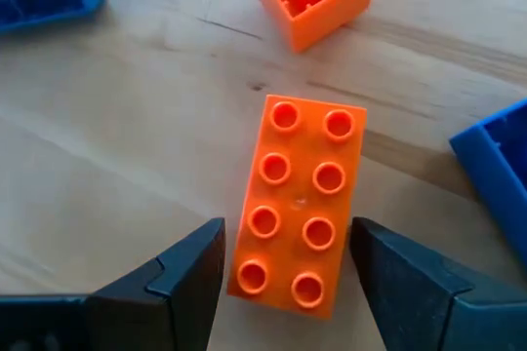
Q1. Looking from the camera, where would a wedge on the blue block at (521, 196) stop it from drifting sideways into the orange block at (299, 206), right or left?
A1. left

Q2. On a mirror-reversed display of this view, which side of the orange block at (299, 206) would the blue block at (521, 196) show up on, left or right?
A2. left

